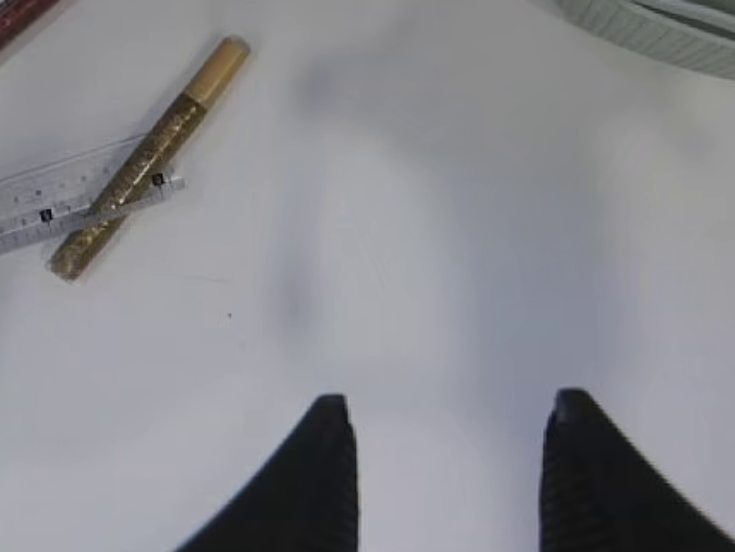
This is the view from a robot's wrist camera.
Operator: Horizontal alignment with the basket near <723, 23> requires moving which way, left or right?
Robot: right
Operator: How far does the hand need to go straight ahead to be even with the red pen near <24, 9>? In cm, please. Just the number.
Robot: 29.6
Operator: How far are the tips of the gripper jaws from the gold pen near <151, 153>? In cm, please. Just the number.
Robot: 29.5
Operator: Estimate how far the red pen near <24, 9> sits to the left or right of the gripper tips. In cm, please.
Robot: left 18.4
